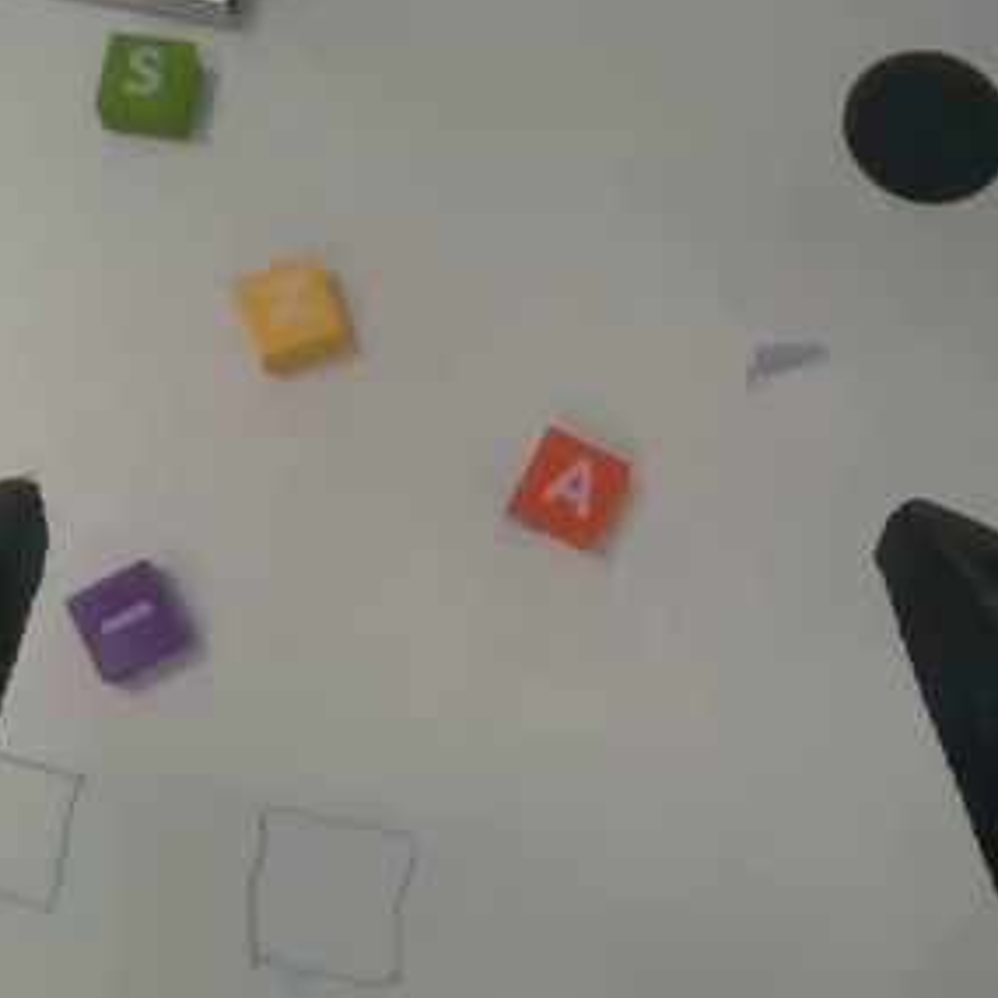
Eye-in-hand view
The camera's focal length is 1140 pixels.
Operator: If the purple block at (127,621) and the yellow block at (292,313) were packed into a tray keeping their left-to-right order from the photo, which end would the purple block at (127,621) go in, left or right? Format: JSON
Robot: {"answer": "left"}
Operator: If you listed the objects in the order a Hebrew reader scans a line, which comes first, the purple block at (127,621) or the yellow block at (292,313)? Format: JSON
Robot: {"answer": "the yellow block"}
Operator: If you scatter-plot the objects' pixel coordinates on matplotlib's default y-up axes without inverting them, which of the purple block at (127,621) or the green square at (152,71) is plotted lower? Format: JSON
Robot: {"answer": "the green square"}
